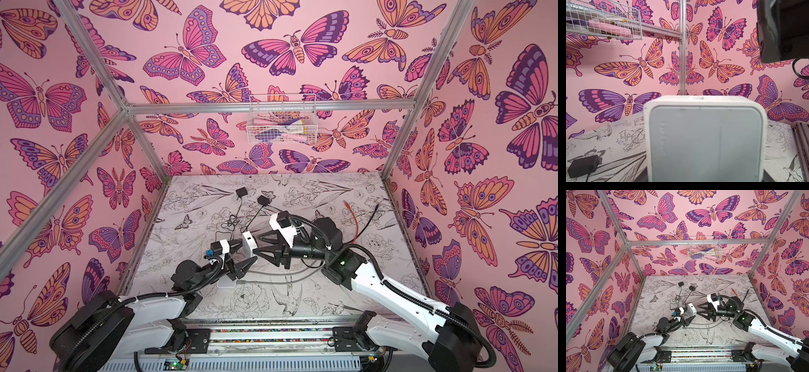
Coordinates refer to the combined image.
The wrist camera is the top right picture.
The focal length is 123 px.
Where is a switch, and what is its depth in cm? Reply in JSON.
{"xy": [705, 153], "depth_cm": 7.4}
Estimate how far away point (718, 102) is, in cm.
6.9
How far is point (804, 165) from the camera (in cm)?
37.7
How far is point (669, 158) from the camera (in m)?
0.073
